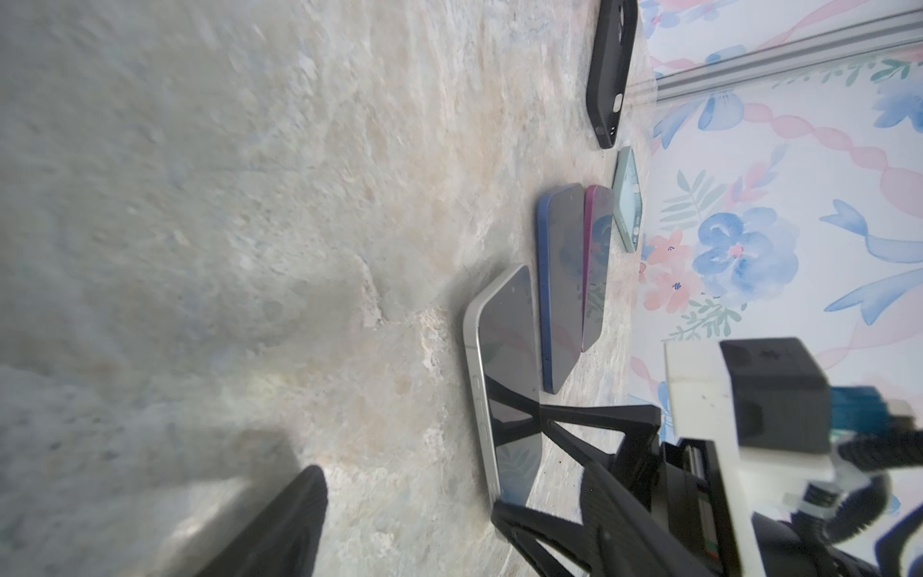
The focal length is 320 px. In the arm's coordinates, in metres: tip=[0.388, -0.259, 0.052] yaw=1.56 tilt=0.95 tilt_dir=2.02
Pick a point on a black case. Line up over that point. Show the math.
Black case: at (613, 43)
Where the gripper would land: (366, 438)
Error right in the image ≈ 0.262 m
Error up in the image ≈ 0.242 m
Image right, in the arm's axes = (cos(yaw), sin(yaw)) = (cos(1.56), sin(1.56)) = (0.011, 1.000)
Image up, in the arm's axes = (-sin(yaw), cos(yaw)) = (-1.000, 0.011)
Move = error right × image right + error up × image up = 0.262 × (0.011, 1.000) + 0.242 × (-1.000, 0.011) = (-0.239, 0.265) m
Target = tip + move = (0.388, -0.259) + (-0.239, 0.265) = (0.149, 0.006) m
Distance to move = √((-0.239)² + 0.265²) = 0.357 m
Lined up already (within 0.02 m)? 0.357 ≥ 0.02, so no
